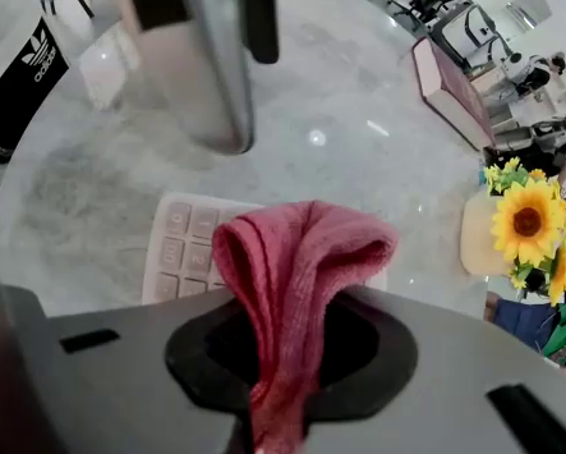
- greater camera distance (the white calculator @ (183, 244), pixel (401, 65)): pixel (401, 65)
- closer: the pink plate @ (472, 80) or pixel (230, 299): not in view
